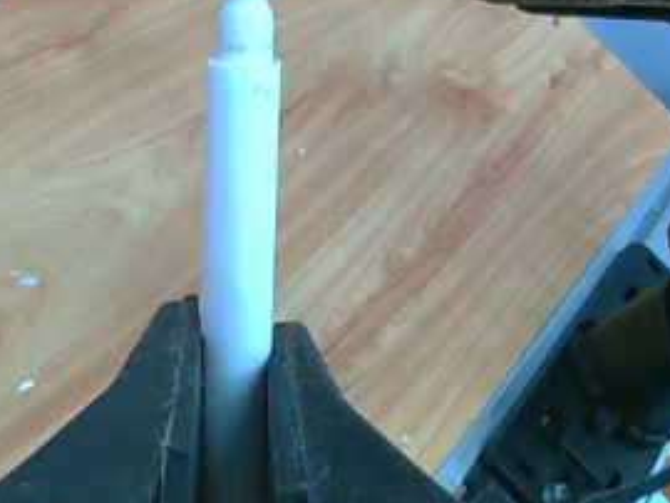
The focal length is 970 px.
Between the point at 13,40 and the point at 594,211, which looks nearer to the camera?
the point at 13,40

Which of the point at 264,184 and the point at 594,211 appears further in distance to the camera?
the point at 594,211

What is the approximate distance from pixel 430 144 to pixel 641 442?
0.182 meters

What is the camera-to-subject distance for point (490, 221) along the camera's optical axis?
523 mm

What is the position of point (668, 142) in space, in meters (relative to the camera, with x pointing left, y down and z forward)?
(-0.219, -0.072, 0.659)

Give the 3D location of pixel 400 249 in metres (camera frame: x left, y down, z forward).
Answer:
(-0.031, -0.001, 0.477)

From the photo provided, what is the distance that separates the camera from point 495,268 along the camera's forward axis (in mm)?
506

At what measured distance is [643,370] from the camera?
45.1cm

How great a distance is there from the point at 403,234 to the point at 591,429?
0.414 feet

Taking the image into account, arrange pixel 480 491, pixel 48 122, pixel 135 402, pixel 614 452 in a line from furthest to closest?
pixel 614 452 → pixel 480 491 → pixel 48 122 → pixel 135 402

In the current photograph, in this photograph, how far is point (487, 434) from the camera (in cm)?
44.9

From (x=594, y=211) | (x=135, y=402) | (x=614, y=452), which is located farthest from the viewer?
(x=594, y=211)

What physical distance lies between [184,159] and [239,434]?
1.050 feet

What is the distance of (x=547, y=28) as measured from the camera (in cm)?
65.1

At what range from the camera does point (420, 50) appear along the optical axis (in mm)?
565

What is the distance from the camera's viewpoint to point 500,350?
0.479 meters

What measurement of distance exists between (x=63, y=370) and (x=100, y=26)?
17.6cm

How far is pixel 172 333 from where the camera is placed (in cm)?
13.2

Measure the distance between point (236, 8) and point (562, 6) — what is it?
75mm

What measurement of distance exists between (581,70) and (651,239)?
0.127 meters

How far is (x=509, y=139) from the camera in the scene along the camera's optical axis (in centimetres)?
56.9

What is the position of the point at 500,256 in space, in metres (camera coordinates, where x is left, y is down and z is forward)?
(-0.084, 0.002, 0.513)

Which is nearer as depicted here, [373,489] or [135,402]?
[373,489]
